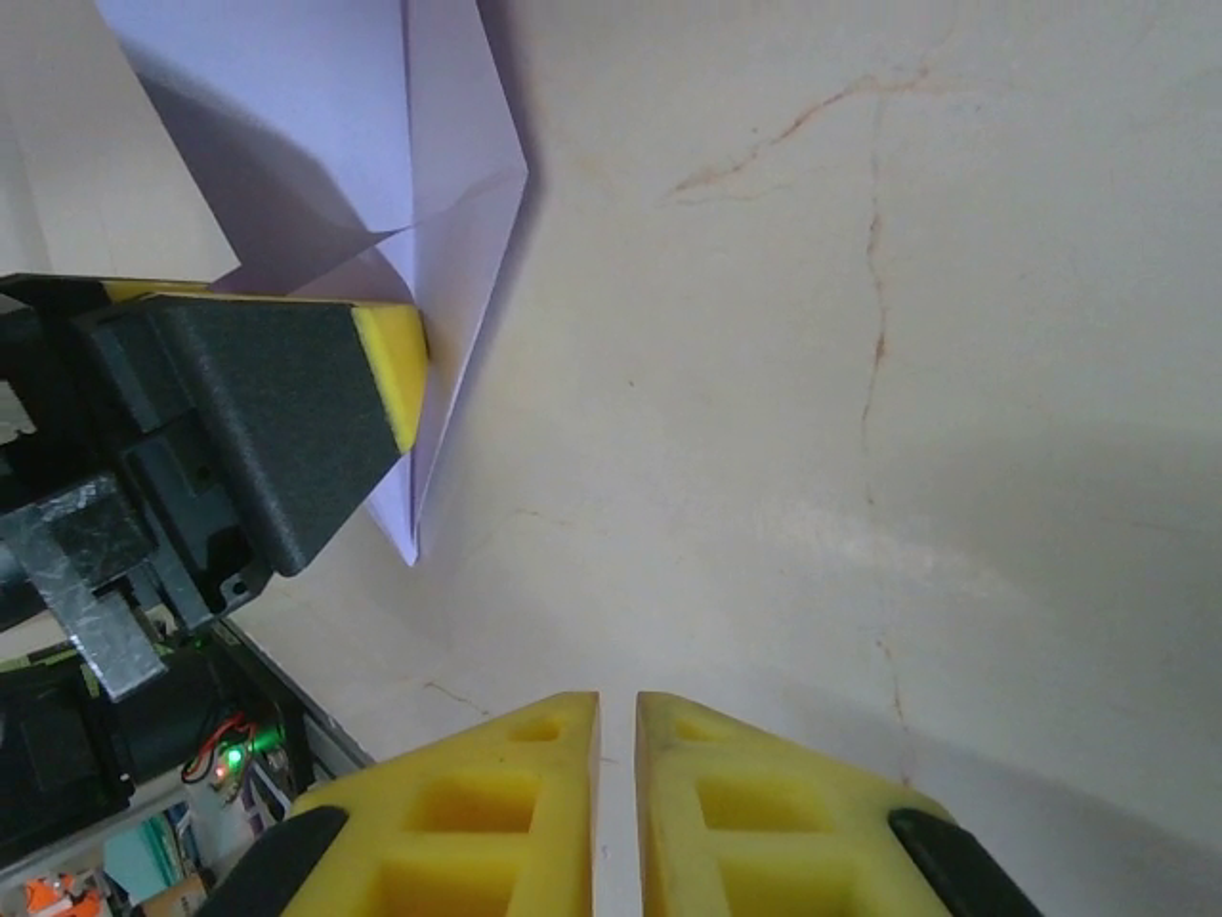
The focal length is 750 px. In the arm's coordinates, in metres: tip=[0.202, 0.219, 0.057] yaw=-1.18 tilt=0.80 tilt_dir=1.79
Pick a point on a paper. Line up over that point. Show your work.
Paper: at (346, 138)
Going straight down, the gripper lands at: (822, 592)
Error right in the image ≈ -0.129 m
Error up in the image ≈ 0.075 m
Image right, in the arm's axes = (cos(yaw), sin(yaw)) = (cos(-1.18), sin(-1.18)) = (0.381, -0.925)
Image up, in the arm's axes = (-sin(yaw), cos(yaw)) = (0.925, 0.381)
Move = error right × image right + error up × image up = -0.129 × (0.381, -0.925) + 0.075 × (0.925, 0.381) = (0.020, 0.148) m
Target = tip + move = (0.202, 0.219) + (0.020, 0.148) = (0.222, 0.367) m
Length of the move = √(0.020² + 0.148²) = 0.149 m
Lined up before moving (within 0.02 m)? 0.149 ≥ 0.02, so no
